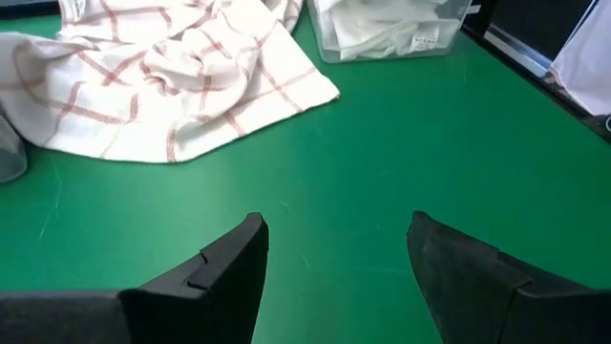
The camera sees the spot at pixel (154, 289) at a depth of 2.3 in.
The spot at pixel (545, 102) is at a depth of 11.2 in.
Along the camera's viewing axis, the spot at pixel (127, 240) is 7.7 in out.
